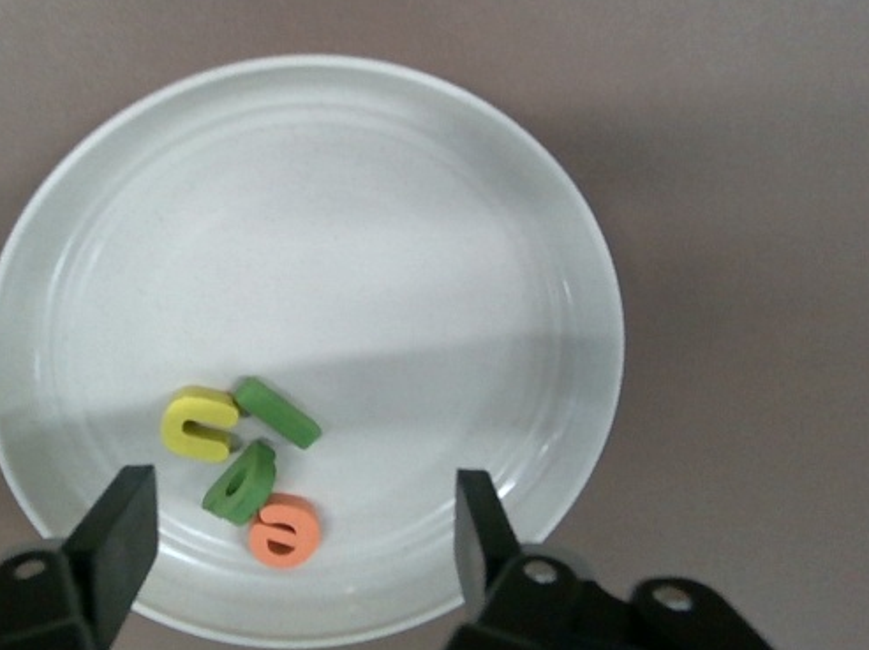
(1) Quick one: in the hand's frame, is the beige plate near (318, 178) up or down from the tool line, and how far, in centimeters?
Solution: 7.6 up
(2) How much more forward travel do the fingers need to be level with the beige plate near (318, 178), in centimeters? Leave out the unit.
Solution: 6.1
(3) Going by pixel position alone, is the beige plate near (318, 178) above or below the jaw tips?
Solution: Above
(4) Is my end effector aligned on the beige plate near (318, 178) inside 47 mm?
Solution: No
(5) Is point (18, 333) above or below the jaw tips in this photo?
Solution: Above
